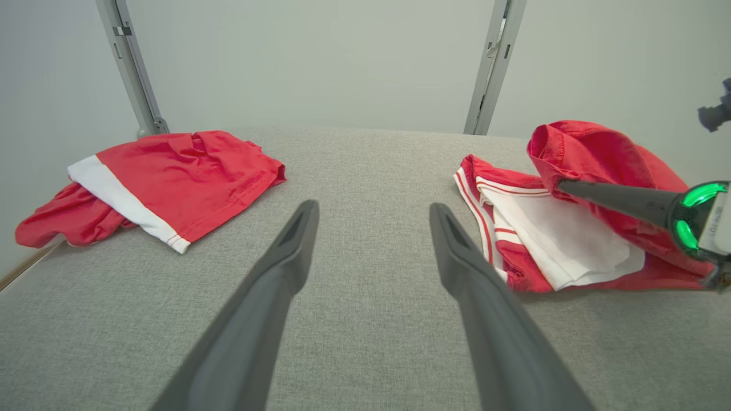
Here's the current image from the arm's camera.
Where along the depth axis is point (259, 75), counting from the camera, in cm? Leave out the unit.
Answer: 80.5
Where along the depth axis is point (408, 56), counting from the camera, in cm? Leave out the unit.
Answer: 76.0
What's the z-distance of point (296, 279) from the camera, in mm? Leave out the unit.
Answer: 81
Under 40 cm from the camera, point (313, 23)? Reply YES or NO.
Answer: NO.
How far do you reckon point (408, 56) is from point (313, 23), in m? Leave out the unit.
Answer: 0.267
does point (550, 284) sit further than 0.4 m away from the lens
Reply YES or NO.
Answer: NO.
